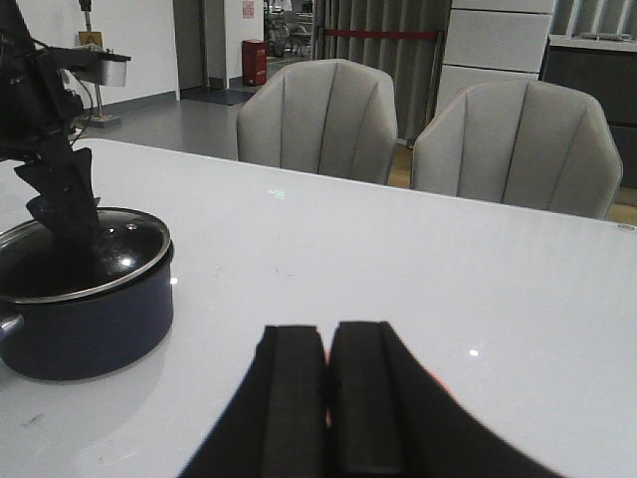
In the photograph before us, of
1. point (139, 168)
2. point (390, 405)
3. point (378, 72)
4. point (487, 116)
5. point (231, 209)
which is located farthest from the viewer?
point (378, 72)

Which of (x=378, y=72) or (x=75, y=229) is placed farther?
(x=378, y=72)

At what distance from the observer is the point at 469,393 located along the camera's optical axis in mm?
449

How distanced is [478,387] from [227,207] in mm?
499

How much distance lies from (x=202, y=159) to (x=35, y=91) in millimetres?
664

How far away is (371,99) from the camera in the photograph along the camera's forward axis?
53.79 inches

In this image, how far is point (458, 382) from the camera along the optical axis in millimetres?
462

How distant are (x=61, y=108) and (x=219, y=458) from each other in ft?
1.30

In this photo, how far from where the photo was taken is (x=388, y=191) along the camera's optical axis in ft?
3.00

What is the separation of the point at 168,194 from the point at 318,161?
710 millimetres

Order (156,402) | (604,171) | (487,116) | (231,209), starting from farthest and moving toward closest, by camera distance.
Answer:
(487,116) > (604,171) > (231,209) > (156,402)

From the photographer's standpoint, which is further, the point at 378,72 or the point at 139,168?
the point at 378,72

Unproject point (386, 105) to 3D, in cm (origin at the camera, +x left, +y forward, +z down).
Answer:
(-19.3, 133.9, -33.4)

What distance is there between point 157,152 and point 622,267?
0.88 m

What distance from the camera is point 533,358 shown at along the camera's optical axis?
19.65 inches

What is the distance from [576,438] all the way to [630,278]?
33.9cm

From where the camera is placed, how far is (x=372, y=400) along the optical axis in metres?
0.09

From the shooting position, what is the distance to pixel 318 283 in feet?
2.00

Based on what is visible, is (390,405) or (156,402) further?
(156,402)

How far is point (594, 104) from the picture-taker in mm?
1201

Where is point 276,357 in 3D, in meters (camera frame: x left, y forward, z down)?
(0.008, 0.097, 0.026)

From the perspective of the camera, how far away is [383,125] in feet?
4.32

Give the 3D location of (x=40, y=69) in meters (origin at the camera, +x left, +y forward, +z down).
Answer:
(0.205, 0.368, -0.118)
